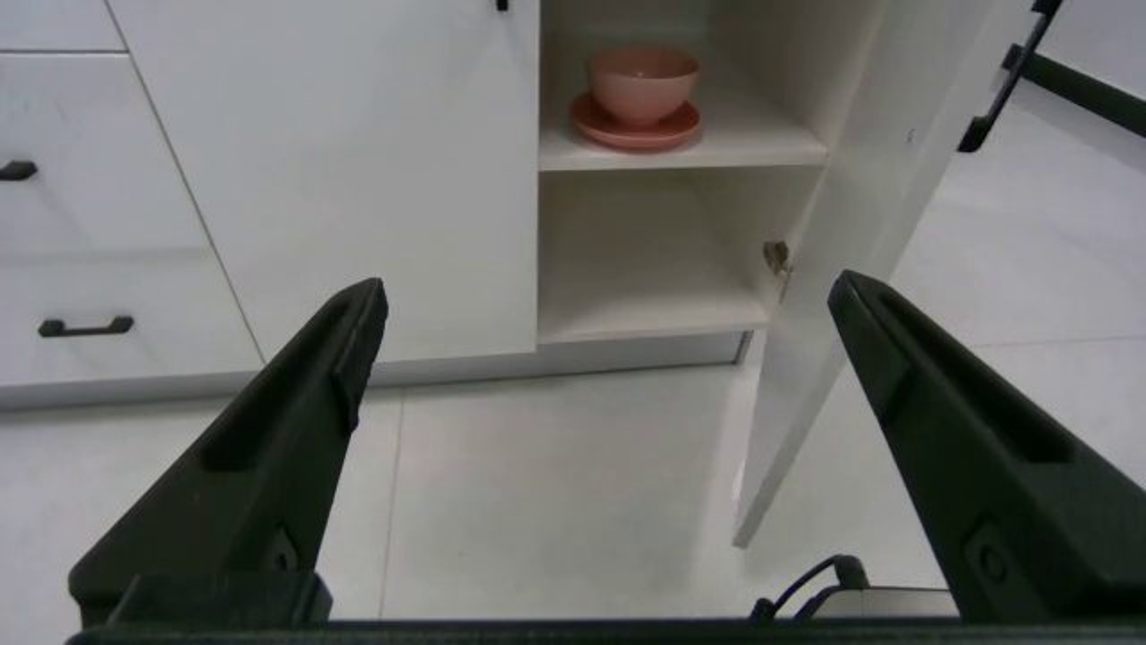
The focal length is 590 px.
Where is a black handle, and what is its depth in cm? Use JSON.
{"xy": [54, 328], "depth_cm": 73.1}
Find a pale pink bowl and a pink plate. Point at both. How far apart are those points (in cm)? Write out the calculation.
Pale pink bowl: at (627, 83), depth: about 70.1 cm
Pink plate: at (658, 137), depth: about 72.3 cm
Offset in the image plane: about 6.9 cm
Depth offset = 72.3 - 70.1 = 2.2 cm
Straight-line distance = sqrt(offset in the image plane^2 + depth offset^2) = sqrt(6.9^2 + 2.2^2) = 7.2 cm
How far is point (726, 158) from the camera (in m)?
0.74
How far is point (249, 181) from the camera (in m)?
0.64
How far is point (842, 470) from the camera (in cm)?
86.9
